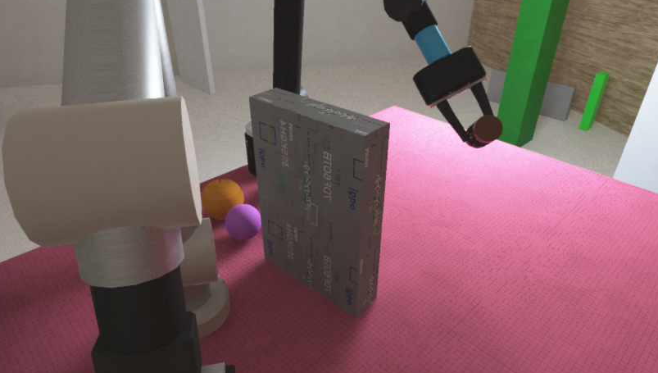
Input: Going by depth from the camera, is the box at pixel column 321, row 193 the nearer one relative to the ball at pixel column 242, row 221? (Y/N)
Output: Y
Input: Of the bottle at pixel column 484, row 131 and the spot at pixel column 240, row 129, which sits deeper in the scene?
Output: I think the spot at pixel column 240, row 129.
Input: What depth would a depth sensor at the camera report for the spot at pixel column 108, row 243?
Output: I'd estimate 27.4 cm.
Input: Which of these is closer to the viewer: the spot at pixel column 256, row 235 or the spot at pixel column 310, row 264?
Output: The spot at pixel column 310, row 264 is closer to the camera.
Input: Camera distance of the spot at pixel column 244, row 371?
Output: I'd say 57.5 cm.
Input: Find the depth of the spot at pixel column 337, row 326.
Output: It's about 63.9 cm away.
